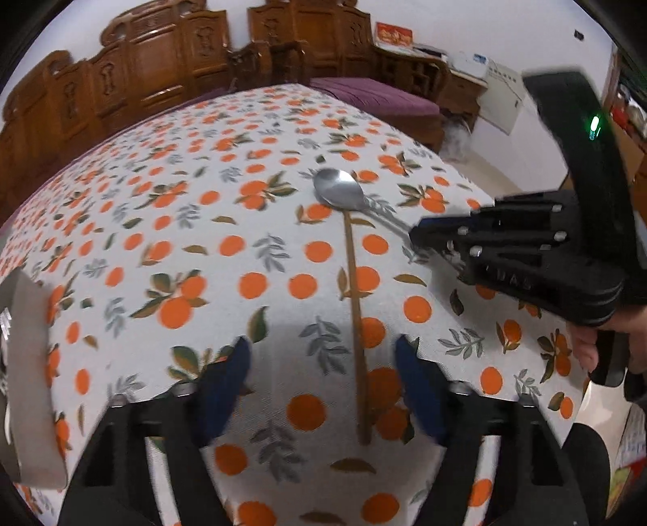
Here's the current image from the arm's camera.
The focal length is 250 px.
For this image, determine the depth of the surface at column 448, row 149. About 1.277 meters.
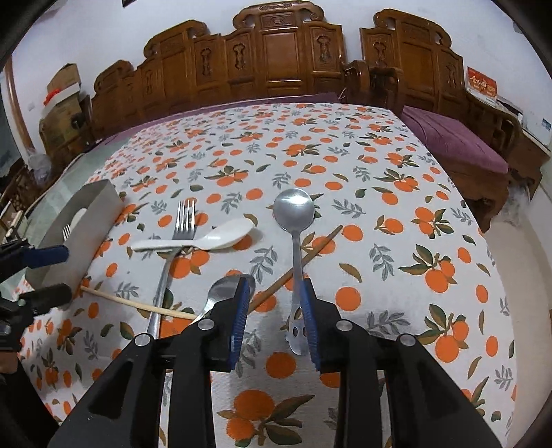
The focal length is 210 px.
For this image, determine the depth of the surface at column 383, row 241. About 0.190 meters.
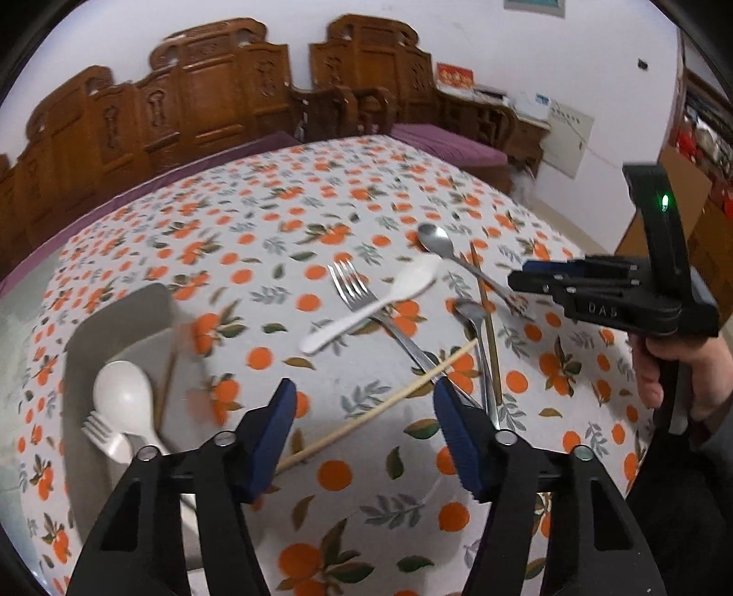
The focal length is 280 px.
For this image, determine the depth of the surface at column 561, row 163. About 1.222 meters.
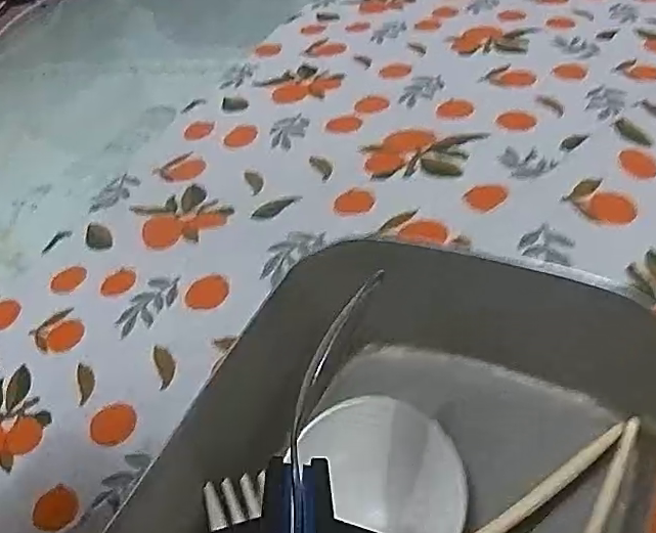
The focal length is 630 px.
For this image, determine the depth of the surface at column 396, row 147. About 0.331 meters.
